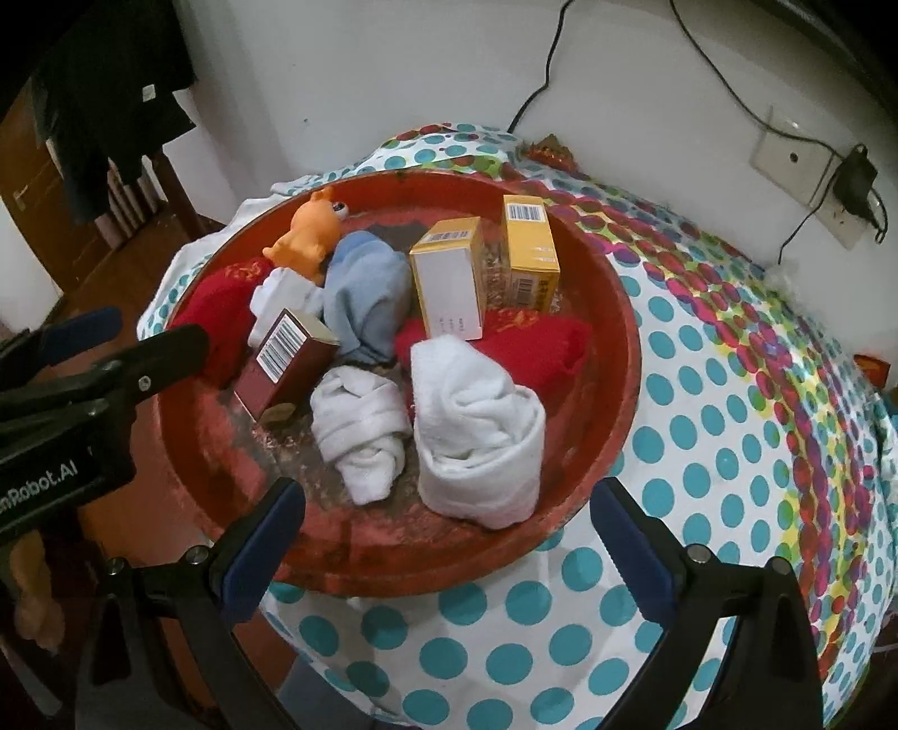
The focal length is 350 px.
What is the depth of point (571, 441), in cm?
18.9
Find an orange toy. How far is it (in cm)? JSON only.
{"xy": [309, 236], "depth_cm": 22.2}
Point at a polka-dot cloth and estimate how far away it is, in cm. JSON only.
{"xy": [730, 393], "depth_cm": 20.4}
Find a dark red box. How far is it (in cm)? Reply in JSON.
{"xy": [284, 360], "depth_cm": 16.5}
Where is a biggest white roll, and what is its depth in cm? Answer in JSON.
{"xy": [477, 438], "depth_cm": 12.2}
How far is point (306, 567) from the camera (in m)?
0.124
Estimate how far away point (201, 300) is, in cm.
18.5
